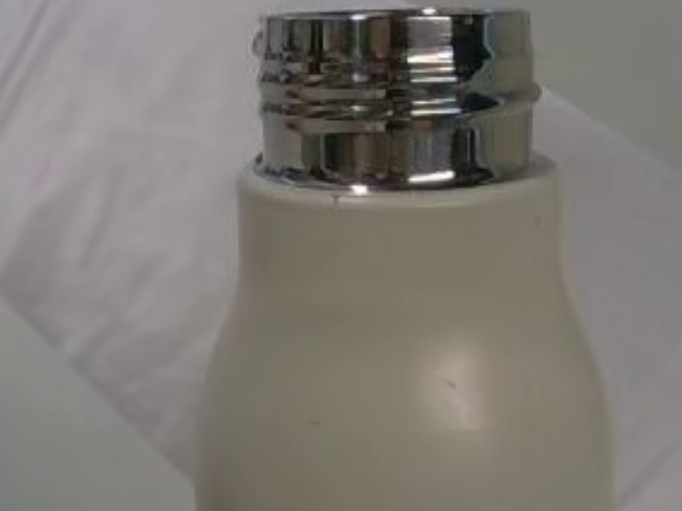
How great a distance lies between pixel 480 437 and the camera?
0.124 meters

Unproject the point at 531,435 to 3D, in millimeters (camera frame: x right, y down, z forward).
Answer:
(26, 24, 127)

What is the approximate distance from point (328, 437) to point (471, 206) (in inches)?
1.40

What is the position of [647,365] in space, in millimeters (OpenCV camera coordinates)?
(170, 61, 521)

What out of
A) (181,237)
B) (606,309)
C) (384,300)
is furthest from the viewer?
(181,237)

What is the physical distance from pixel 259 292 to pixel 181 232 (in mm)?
541

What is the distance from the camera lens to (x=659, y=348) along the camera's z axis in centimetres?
51.9

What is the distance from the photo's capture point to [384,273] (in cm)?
12.3

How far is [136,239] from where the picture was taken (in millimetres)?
682

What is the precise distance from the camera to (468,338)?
125 mm

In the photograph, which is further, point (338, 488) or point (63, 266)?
point (63, 266)

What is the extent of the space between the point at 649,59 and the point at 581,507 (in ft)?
2.310

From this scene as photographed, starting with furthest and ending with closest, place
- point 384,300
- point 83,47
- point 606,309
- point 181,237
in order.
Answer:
1. point 83,47
2. point 181,237
3. point 606,309
4. point 384,300

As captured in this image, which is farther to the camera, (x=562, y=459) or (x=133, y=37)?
(x=133, y=37)

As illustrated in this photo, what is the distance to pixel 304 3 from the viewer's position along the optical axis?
0.636 m

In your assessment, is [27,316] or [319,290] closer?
[319,290]

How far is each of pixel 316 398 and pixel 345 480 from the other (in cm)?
1.1

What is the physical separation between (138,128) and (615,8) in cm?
40.4

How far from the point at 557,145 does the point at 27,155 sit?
0.404 m

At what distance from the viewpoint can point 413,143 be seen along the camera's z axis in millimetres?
123

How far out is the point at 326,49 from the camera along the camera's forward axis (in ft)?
0.408

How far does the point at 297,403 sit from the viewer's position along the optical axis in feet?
0.417

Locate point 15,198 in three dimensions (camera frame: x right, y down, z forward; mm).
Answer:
(-248, -43, 732)
